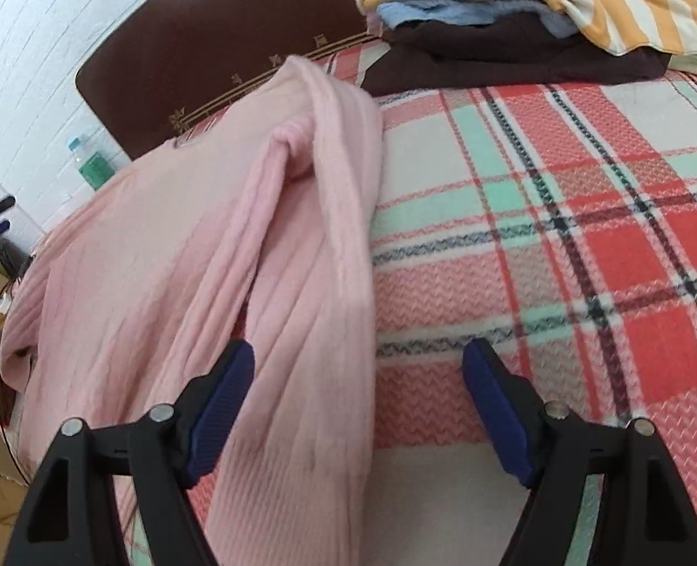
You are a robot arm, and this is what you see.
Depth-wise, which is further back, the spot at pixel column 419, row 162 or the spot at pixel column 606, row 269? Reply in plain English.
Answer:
The spot at pixel column 419, row 162 is further.
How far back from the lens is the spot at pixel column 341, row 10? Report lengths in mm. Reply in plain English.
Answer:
Roughly 341 mm from the viewpoint.
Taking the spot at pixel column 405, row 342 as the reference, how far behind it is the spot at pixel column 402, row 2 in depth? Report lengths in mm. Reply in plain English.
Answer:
By about 76 mm.
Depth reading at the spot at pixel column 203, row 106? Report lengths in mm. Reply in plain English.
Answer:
The spot at pixel column 203, row 106 sits about 474 mm away.
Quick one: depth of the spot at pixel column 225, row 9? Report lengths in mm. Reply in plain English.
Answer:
Approximately 336 mm.
